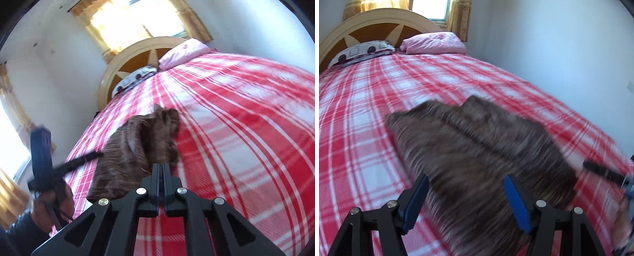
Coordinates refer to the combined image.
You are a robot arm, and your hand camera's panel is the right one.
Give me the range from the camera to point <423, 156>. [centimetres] 14.7 centimetres.
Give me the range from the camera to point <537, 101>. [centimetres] 50.8 centimetres.
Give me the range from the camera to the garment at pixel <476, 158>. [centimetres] 16.7 centimetres.
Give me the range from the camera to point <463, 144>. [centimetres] 18.5 centimetres.
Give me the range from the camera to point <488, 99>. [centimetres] 41.6 centimetres.
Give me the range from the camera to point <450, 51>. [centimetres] 107.8 centimetres.
